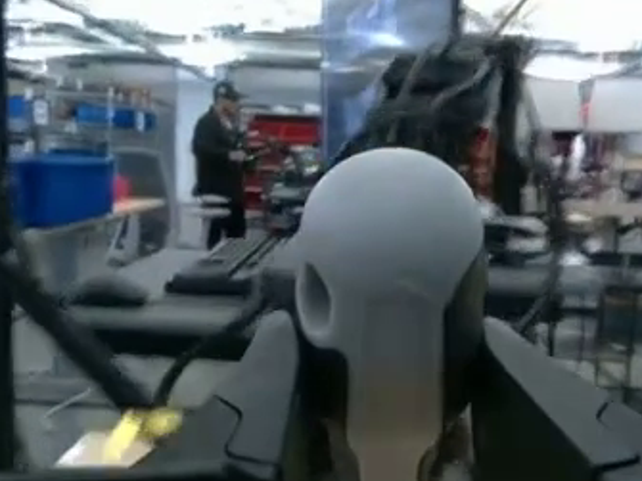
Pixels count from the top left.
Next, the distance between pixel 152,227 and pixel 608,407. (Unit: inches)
approx. 131.4 inches

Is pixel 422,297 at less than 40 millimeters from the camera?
no

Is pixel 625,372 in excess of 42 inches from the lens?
yes

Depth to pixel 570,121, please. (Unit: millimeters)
approx. 2372 millimeters

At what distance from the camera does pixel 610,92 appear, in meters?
approx. 2.331 meters

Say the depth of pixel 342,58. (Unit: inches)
approx. 48.5 inches

